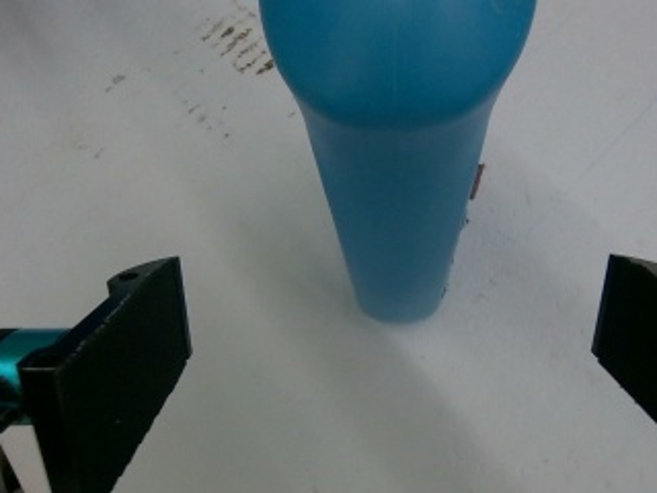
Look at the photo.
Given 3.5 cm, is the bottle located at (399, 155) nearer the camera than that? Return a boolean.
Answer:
False
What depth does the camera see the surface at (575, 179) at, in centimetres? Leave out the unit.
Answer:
23.0
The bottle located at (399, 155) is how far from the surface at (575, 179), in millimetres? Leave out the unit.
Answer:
186
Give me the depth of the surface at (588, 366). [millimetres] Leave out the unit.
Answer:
196
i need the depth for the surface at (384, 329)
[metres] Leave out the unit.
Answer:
0.215
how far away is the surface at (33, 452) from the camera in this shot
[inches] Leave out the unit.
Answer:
8.5
